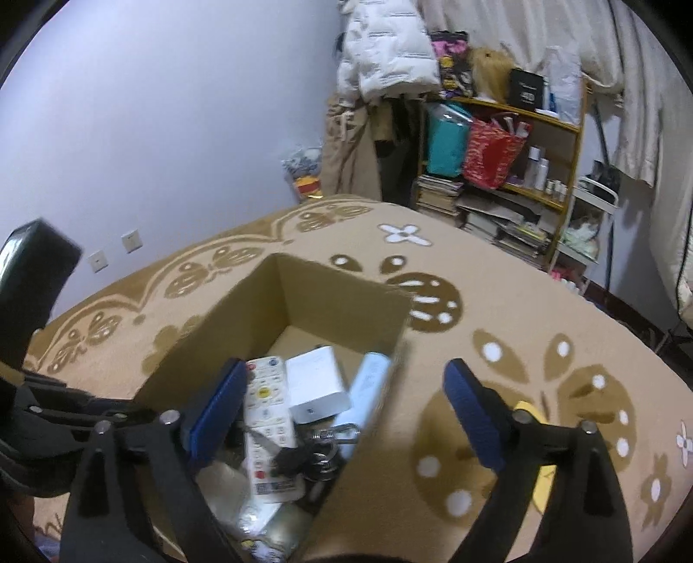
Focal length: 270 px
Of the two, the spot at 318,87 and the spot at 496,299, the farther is the spot at 318,87.
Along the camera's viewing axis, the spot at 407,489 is 17.7 cm out.
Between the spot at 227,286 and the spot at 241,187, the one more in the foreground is the spot at 227,286.
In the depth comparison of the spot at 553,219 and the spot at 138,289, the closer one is the spot at 138,289.
